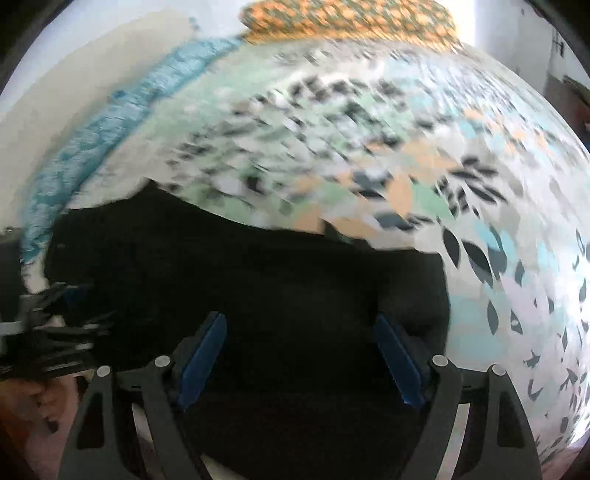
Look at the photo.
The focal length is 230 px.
Subtracting the depth of the point at (396,323) from that of the point at (370,360) gives 1.0 inches.
The distance from the camera to the point at (328,285) comes out to 5.7 inches.
The distance from the camera to the point at (271,322) comes out to 5.6 inches.
The z-distance from the camera to the point at (474,146) is 7.7 inches.
